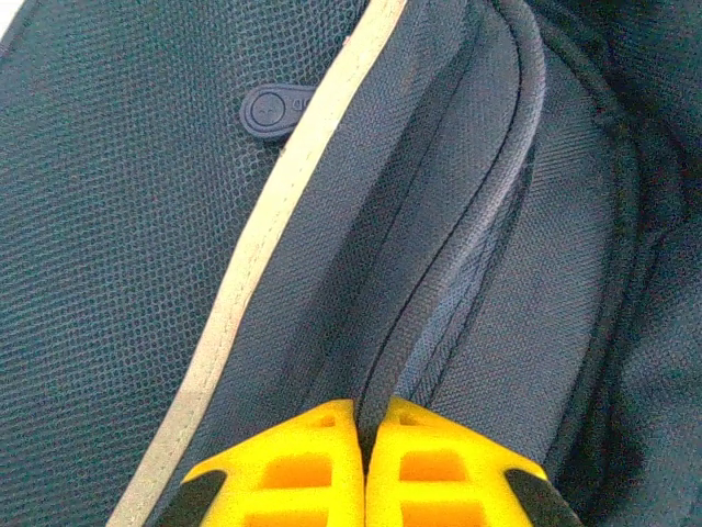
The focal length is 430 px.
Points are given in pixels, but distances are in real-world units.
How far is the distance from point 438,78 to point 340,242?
4.2cm

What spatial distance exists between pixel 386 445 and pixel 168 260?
65mm

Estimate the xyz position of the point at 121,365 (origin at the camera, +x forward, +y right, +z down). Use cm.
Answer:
(10.0, -5.5, 2.4)

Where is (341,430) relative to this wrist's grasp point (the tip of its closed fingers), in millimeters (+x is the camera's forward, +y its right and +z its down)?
(-18, -4, -6)

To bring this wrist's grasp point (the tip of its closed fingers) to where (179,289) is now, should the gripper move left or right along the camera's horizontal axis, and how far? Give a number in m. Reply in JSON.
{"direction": "left", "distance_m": 0.042}

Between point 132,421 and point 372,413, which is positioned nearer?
point 372,413

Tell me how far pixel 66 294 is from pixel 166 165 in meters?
0.04

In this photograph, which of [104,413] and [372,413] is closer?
[372,413]

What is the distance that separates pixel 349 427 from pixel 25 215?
91mm

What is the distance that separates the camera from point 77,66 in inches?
4.13

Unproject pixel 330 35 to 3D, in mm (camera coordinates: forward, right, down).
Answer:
(100, -6, -53)

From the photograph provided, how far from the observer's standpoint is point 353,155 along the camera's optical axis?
97mm

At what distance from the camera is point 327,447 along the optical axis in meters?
0.07

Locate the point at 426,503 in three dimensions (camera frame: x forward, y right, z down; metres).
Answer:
(0.057, 0.009, 0.032)

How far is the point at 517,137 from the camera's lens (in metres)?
0.08

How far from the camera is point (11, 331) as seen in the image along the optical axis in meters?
0.10

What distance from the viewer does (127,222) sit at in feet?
0.33

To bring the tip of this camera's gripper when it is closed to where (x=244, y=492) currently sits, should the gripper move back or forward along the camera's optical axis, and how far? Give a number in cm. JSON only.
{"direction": "back", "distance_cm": 3.5}

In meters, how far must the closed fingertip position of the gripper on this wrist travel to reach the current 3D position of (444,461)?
0.03

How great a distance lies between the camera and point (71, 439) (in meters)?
0.10

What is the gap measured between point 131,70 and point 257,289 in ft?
0.20

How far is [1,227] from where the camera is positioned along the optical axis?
101mm

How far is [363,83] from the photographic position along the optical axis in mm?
96

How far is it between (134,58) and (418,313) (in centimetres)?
9.2
